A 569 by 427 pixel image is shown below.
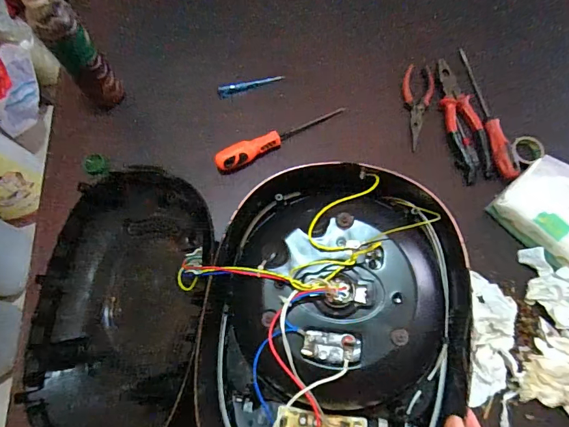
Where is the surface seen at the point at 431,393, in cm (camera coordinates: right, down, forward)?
(16.8, 20.6, 46.4)

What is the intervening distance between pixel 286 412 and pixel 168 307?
0.208m

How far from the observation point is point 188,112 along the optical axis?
27.21 inches

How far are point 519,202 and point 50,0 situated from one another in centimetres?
67.3

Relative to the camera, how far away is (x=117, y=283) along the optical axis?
56.4 cm

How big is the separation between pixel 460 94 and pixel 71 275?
64.2cm

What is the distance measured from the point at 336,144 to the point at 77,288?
438 millimetres

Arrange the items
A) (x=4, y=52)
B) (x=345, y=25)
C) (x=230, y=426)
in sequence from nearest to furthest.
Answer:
(x=230, y=426)
(x=345, y=25)
(x=4, y=52)

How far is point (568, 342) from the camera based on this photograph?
518 mm

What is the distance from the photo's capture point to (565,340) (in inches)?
20.50

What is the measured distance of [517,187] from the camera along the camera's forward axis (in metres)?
0.550

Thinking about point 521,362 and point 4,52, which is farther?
point 4,52

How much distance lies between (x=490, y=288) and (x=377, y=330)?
0.275 m

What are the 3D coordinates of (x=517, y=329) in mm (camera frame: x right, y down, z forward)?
(310, 154, 540)

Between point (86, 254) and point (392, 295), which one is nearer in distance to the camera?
point (392, 295)

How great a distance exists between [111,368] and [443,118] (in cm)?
61.5

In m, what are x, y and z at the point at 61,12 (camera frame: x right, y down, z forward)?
(-0.296, -0.268, 0.540)

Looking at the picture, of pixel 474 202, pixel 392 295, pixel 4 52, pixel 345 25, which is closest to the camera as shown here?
pixel 392 295

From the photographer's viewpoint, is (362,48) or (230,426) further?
(362,48)

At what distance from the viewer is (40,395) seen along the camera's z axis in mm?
506

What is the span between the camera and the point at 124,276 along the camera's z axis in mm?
565

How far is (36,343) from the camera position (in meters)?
0.525

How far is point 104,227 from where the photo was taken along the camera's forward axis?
569 mm
